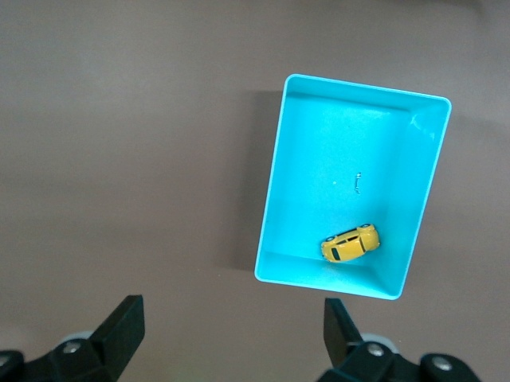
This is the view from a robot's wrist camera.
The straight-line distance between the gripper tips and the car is 17.0 inches.
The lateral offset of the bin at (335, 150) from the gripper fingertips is 6.1 inches to the right.
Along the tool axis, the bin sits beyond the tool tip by 15.9 inches.
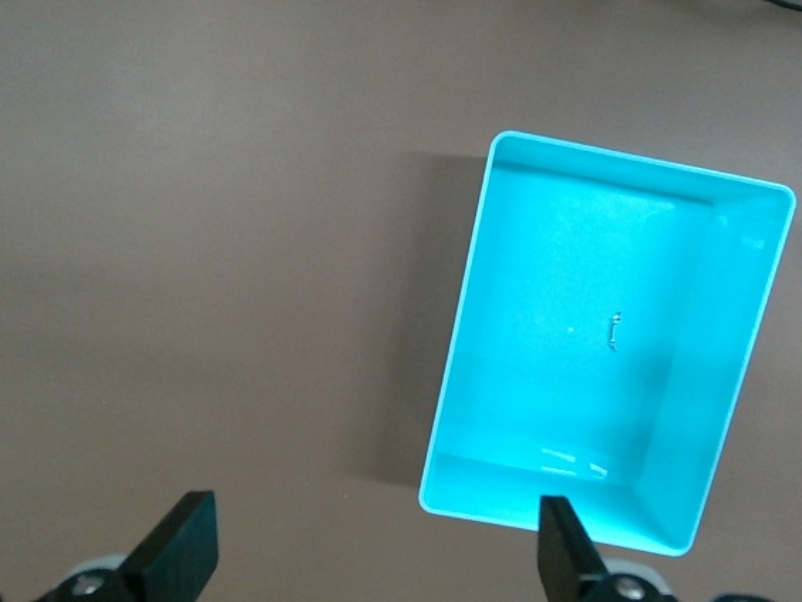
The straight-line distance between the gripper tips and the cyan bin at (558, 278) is 16.2 inches.
